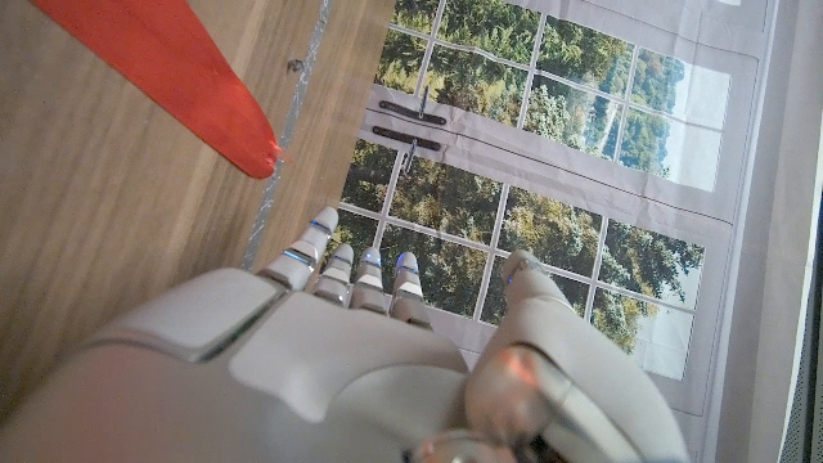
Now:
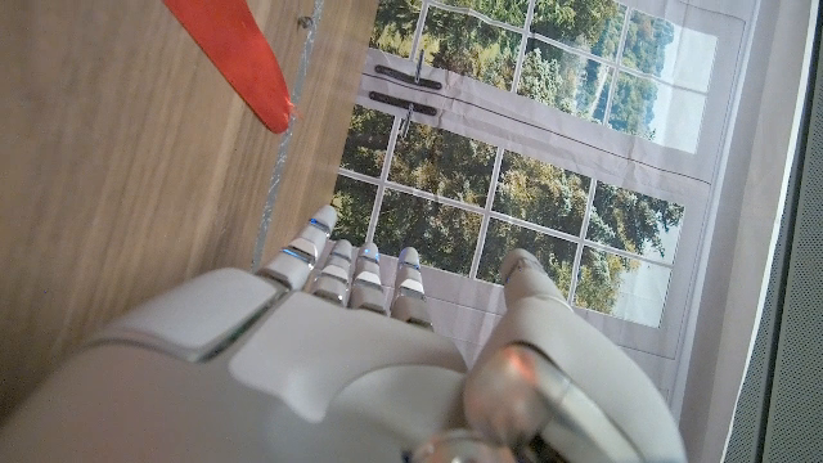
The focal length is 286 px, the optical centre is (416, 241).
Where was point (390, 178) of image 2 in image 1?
[391, 213]
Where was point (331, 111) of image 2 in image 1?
[331, 145]
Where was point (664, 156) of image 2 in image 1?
[680, 194]
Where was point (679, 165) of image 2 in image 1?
[697, 203]
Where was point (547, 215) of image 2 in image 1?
[556, 254]
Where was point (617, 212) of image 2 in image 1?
[632, 252]
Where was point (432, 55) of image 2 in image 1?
[437, 92]
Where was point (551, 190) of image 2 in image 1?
[559, 228]
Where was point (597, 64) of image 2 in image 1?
[605, 101]
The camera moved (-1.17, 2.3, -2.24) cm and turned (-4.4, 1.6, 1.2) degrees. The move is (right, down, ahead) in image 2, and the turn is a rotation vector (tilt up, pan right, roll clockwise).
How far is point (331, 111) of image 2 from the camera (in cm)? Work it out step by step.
Same point in image 1: (331, 145)
Lens distortion: small, but non-square pixels can throw off triangulation
Depth ≈ 37.2 cm
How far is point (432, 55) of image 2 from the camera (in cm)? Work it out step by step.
Same point in image 1: (437, 92)
Lens distortion: small, but non-square pixels can throw off triangulation
Depth ≈ 53.2 cm
